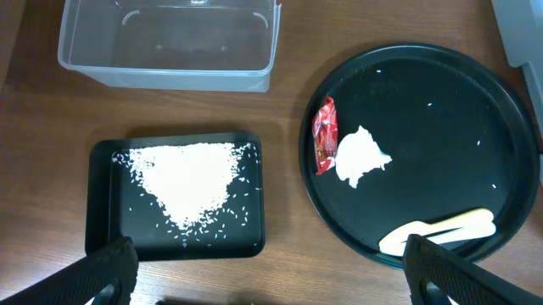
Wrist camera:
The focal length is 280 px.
**What's the remaining forward stroke to the black tray at (x=121, y=214) (cm)?**
28.2 centimeters

**does the gripper need to shift left to line up with the red snack wrapper
Answer yes or no.**
no

**How far in front of the tool tip does the red snack wrapper sit along the tool axis, ignoring sideways offset (cm)?**
33.0 centimeters

**Sideways move to line up with the black tray at (x=121, y=214), please. [cm]**
24.4 centimeters left

